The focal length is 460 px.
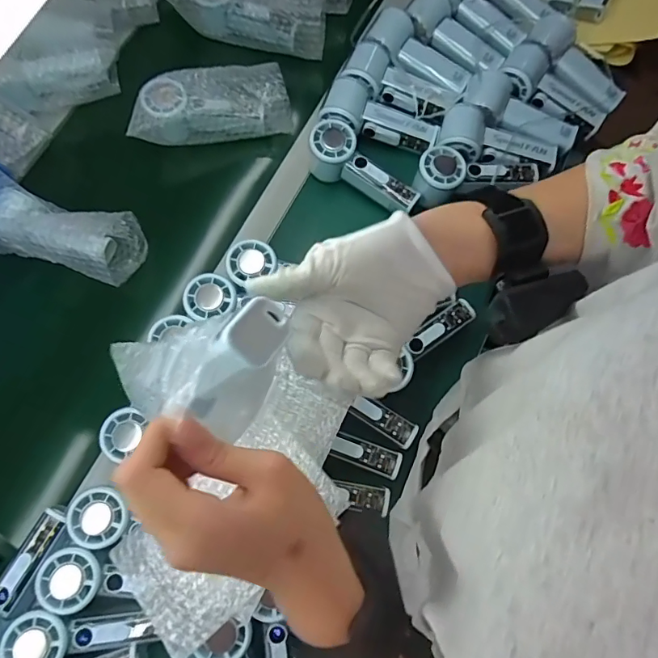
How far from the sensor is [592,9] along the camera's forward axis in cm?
63.4

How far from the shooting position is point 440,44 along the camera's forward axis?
2.051 ft

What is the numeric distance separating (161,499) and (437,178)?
47.6cm

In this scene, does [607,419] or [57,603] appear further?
[57,603]

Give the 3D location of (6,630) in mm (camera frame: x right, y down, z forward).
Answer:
(-305, 285, 431)

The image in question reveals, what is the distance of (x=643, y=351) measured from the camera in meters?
0.155

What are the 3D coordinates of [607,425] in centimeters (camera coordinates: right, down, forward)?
(9.4, 3.3, 15.4)

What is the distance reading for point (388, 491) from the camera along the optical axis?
48.3 centimetres

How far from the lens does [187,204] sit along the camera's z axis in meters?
0.719

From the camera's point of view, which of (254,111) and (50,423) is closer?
(254,111)

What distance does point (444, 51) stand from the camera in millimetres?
626

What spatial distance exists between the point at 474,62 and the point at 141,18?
1.594 feet

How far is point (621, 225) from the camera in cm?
29.1

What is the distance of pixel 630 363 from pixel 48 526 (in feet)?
1.759

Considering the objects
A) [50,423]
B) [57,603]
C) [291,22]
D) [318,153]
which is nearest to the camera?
[57,603]

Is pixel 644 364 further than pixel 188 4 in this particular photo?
No

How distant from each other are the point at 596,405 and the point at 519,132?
539mm

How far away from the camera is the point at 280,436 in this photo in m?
0.443

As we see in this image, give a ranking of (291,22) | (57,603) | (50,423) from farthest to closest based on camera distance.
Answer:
(50,423) > (291,22) > (57,603)

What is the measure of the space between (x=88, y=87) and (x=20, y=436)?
1.826ft

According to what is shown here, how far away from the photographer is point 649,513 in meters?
0.140

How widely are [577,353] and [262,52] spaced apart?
680 millimetres

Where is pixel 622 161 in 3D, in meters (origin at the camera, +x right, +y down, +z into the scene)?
(0.188, -0.108, 0.293)
